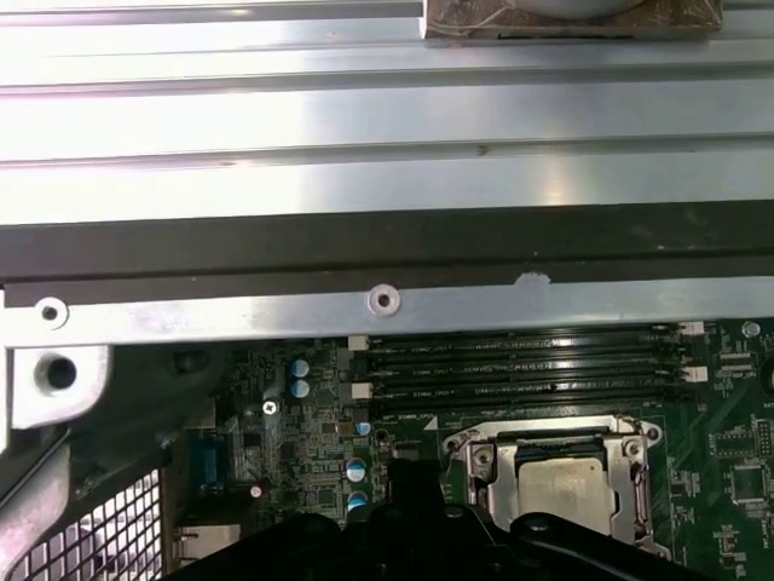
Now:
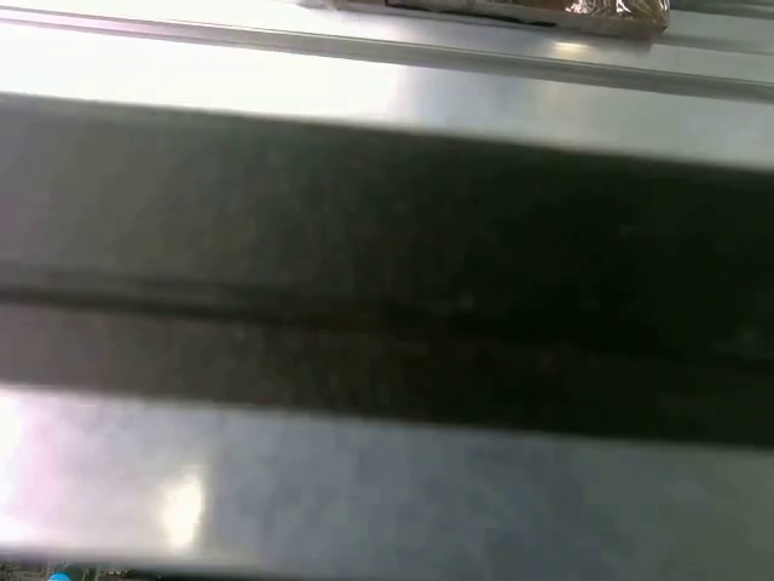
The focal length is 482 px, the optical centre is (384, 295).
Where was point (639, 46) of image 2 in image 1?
[699, 44]
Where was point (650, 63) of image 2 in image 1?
[708, 57]
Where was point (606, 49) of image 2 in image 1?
[674, 49]
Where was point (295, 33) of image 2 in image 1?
[428, 69]
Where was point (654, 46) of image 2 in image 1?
[712, 42]
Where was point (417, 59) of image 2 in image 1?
[525, 79]
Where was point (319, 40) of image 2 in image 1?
[448, 73]
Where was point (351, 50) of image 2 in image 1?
[474, 78]
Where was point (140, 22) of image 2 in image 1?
[304, 77]
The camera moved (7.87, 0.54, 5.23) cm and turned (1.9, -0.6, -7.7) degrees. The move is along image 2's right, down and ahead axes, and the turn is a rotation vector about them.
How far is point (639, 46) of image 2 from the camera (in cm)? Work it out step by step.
Match in image 1: (699, 44)
Lens distortion: small
Without the rotation = (699, 44) rotated by (-1.9, 0.6, 7.7) degrees = (731, 106)
Disparity in x = 731 - 639 = 92 px
Pixels from centre = 731 - 384 = 347 px
Depth = (focal length * move right - pixels from centre * move ahead) / disparity = (482 * 7.87 - 347 * 5.23) / 92 = (3793.34 - 1814.81) / 92 = 1978.53 / 92 = 21.5 cm
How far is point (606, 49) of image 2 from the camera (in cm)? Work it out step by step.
Match in image 1: (674, 49)
Lens distortion: small
Without the rotation = (674, 49) rotated by (-1.9, 0.6, 7.7) degrees = (706, 108)
Disparity in x = 706 - 606 = 100 px
Pixels from centre = 706 - 384 = 322 px
Depth = (focal length * move right - pixels from centre * move ahead) / disparity = (482 * 7.87 - 322 * 5.23) / 100 = (3793.34 - 1684.06) / 100 = 2109.28 / 100 = 21.1 cm
